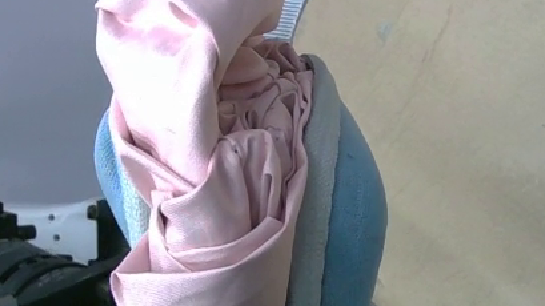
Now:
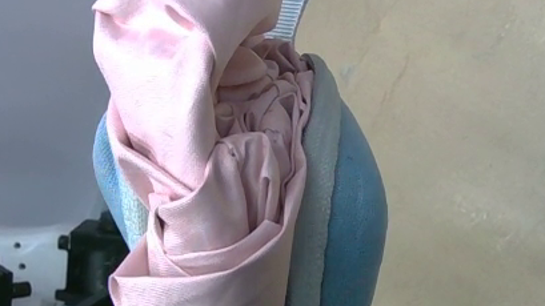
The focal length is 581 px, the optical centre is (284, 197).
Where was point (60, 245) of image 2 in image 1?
[89, 215]
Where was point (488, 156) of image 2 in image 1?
[541, 115]
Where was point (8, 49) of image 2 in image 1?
[38, 21]
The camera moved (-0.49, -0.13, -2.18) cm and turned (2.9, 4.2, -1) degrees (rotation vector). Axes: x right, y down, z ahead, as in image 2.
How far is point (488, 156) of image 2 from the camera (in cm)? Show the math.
Match in image 1: (541, 115)
Lens distortion: small
Corrected for the turn = (541, 115) rotated by (-2.9, -4.2, 1) degrees = (491, 151)
Disparity in y = 151 - 156 = -5 px, too small to triangulate
Depth ≈ 36.4 cm
